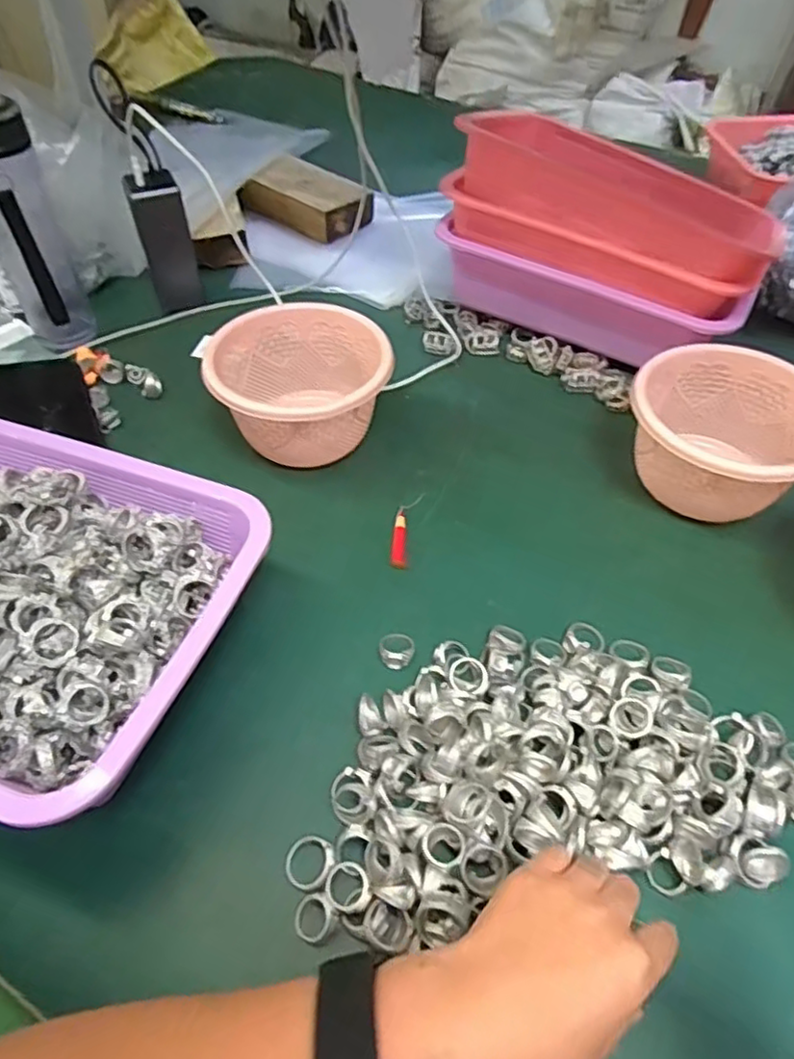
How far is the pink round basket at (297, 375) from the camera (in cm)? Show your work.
Edge pixels: (200, 370), (393, 370)
True size across the line of sight: about 16.4 cm
Apparent size = 393 - 200 = 193 px
Focal length: about 650 px
Distance = focal length * true size / apparent size = 650 * 16.4 / 193 = 55.2 cm
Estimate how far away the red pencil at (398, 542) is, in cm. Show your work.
Edge pixels: (399, 510), (398, 569)
True size across the line of sight: about 4.6 cm
Apparent size = sqrt((399 - 398)^2 + (569 - 510)^2) = 59 px
Distance = focal length * true size / apparent size = 650 * 4.6 / 59 = 50.7 cm
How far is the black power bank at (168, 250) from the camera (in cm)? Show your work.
Edge pixels: (147, 170), (186, 309)
True size across the line of sight: about 15.1 cm
Apparent size = sqrt((186 - 147)^2 + (309 - 170)^2) = 144 px
Distance = focal length * true size / apparent size = 650 * 15.1 / 144 = 68.2 cm
